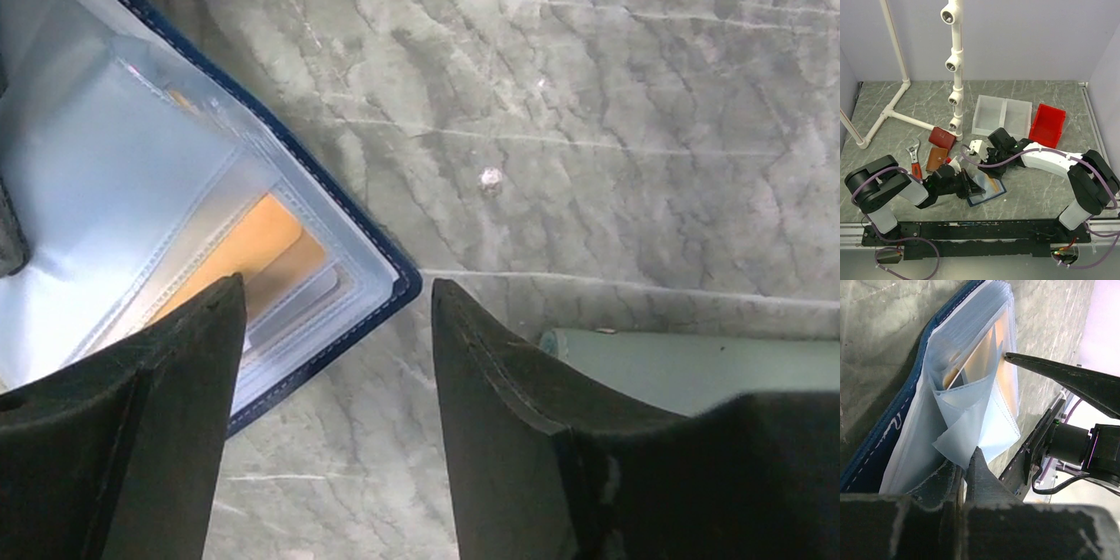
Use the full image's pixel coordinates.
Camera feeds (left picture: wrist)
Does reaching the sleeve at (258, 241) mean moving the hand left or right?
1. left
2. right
1
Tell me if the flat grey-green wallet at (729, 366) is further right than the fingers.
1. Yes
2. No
1
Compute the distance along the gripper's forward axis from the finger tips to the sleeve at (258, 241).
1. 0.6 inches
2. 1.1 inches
1
